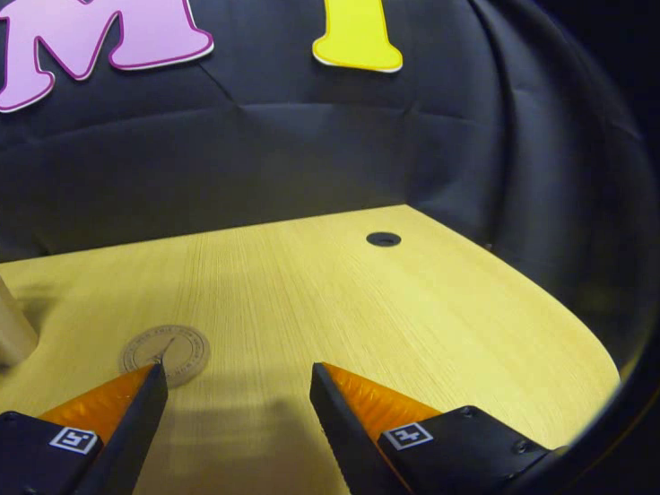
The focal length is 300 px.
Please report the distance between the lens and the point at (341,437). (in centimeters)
9.5cm

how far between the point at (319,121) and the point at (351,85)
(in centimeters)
9.3cm

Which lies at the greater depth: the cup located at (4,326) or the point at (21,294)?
the point at (21,294)

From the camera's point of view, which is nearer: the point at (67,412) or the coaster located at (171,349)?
the point at (67,412)

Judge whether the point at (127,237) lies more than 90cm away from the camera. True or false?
false

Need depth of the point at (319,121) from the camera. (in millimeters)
428mm

